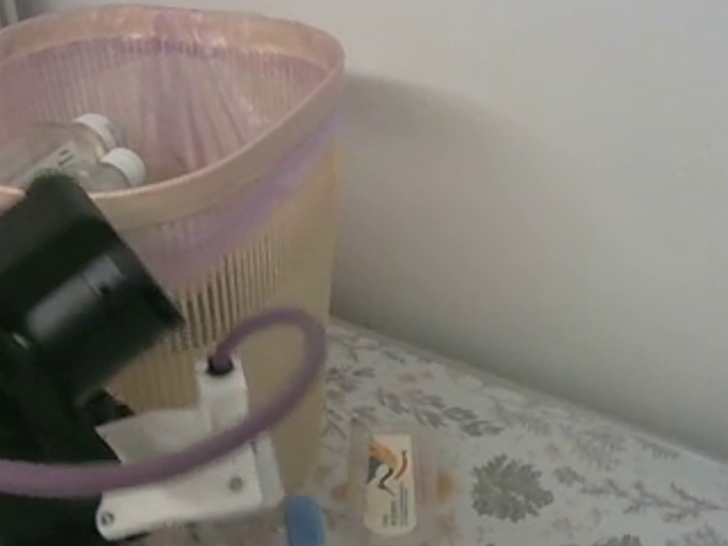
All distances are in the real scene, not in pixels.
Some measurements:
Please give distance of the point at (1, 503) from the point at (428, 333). about 22.1 inches
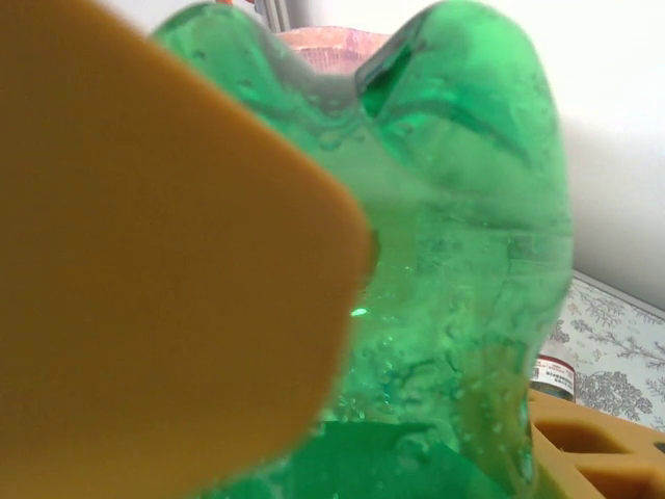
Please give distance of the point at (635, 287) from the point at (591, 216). about 4.3 inches
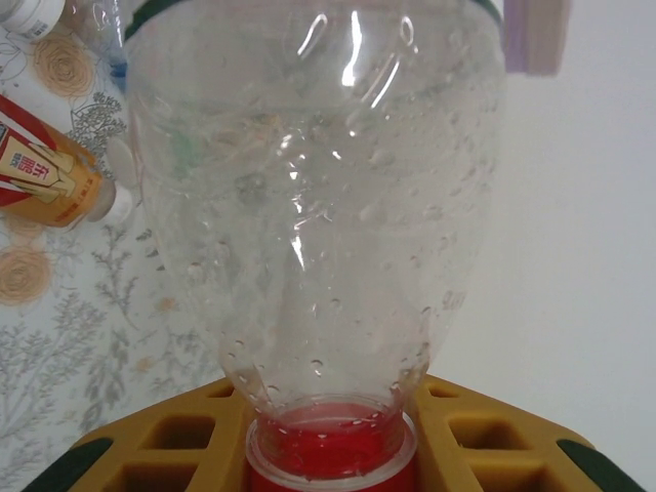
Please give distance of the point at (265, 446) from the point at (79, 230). about 11.8 inches
